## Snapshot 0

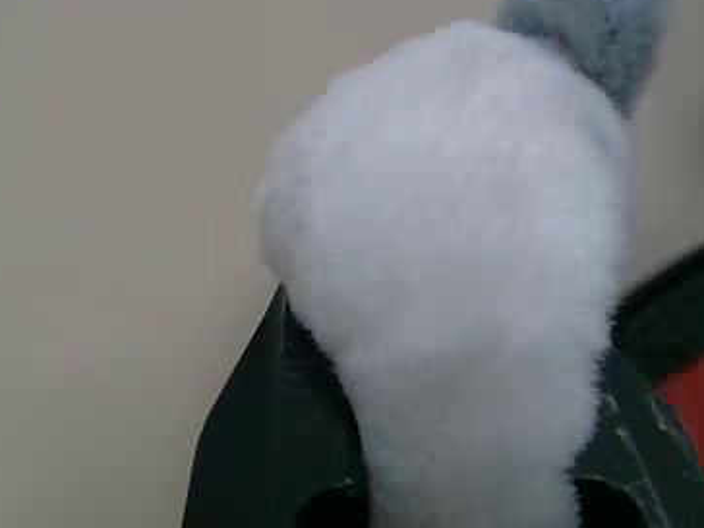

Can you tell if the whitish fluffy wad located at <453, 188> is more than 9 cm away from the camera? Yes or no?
no

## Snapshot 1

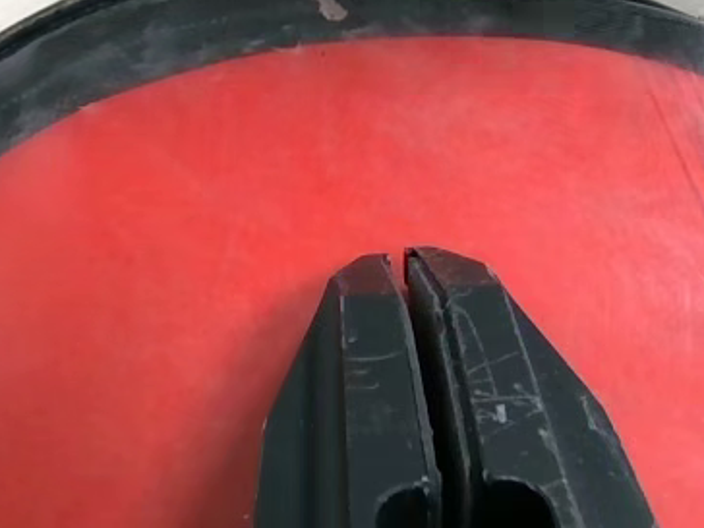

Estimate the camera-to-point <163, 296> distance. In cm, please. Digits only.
10.6

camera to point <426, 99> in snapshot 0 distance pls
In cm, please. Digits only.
6.6

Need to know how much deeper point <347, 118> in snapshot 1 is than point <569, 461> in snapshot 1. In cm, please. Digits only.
6.2

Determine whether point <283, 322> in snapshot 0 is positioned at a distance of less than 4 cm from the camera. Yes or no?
no

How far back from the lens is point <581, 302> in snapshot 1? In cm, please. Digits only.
11.4

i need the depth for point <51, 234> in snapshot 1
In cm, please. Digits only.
11.0

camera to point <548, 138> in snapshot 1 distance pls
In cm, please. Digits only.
13.0

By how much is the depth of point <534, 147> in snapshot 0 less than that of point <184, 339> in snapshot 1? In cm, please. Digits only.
4.1

